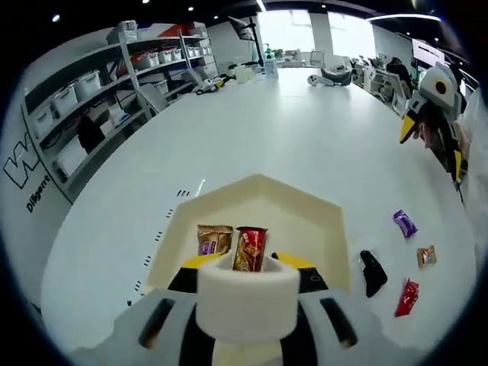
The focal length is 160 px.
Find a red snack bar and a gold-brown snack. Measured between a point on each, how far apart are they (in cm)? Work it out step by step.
Red snack bar: at (249, 249), depth ≈ 14.8 cm
Gold-brown snack: at (213, 238), depth ≈ 16.4 cm
Difference across the image ≈ 3.9 cm
Depth difference = 16.4 − 14.8 = 1.6 cm
Straight-line distance = √(difference across the image² + depth difference²) = √(3.9² + 1.6²) = 4.2 cm
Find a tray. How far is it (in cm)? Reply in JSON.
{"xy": [309, 214], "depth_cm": 17.0}
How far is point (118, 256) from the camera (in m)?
0.179
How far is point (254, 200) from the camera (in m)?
0.204
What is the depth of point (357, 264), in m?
0.125
